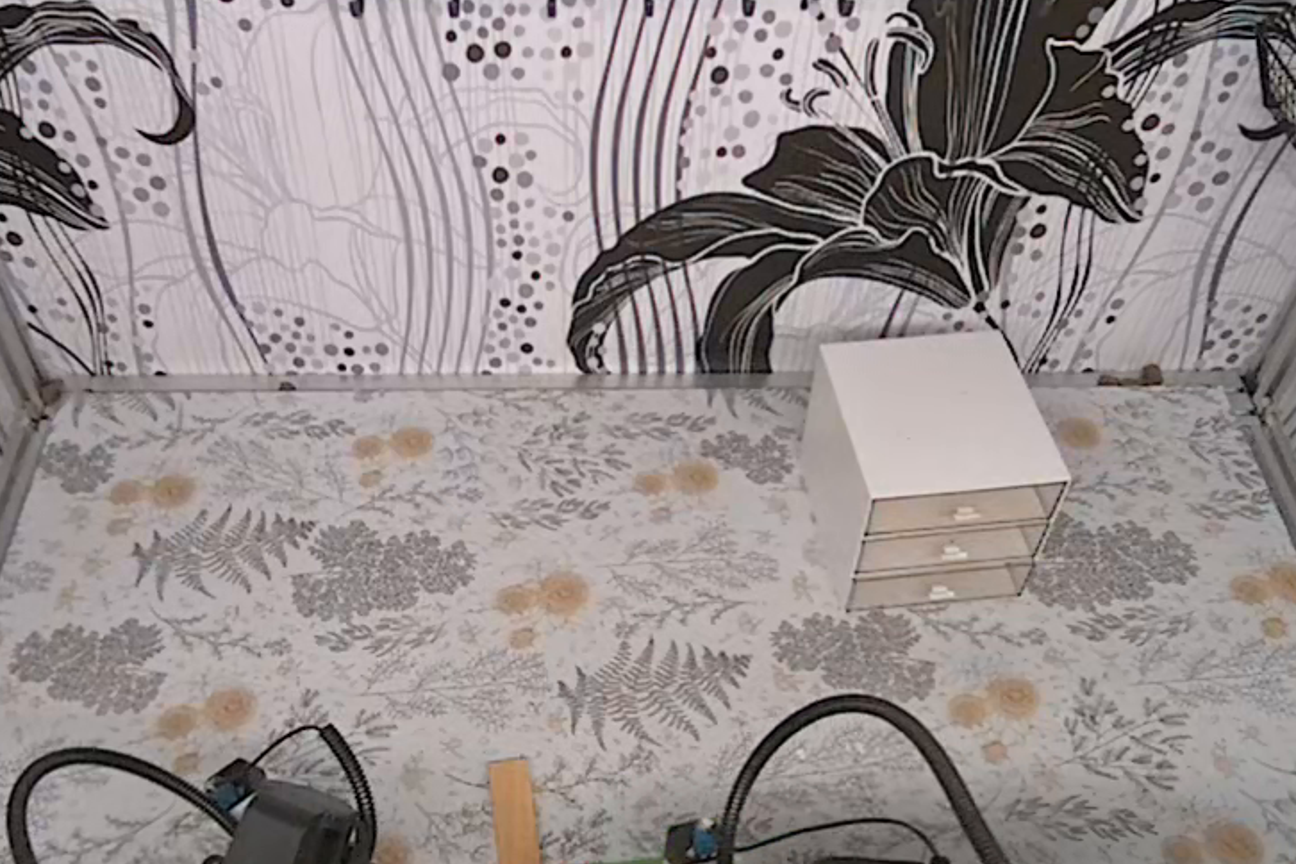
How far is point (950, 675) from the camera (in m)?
1.033
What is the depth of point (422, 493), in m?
1.158
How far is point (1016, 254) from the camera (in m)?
1.176
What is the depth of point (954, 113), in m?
1.072
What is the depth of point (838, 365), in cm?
105.0
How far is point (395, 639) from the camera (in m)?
1.063
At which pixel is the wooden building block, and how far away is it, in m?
(515, 795), 0.956 m
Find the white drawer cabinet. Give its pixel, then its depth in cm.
(936, 468), 98.1 cm
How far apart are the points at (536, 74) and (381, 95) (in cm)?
12.7
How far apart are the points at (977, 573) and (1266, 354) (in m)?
0.424
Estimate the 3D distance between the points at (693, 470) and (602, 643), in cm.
20.1
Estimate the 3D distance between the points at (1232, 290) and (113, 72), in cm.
99.4
